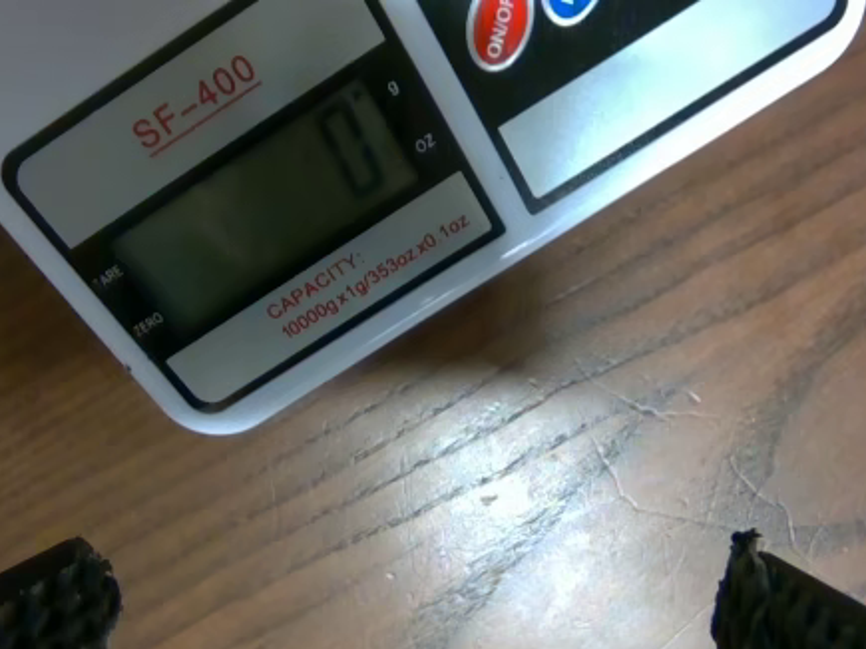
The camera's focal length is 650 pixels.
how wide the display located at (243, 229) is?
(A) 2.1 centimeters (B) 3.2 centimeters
A
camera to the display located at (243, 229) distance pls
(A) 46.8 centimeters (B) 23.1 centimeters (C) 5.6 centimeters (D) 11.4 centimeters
D
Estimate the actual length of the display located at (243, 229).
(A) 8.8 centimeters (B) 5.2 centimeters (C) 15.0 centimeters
B
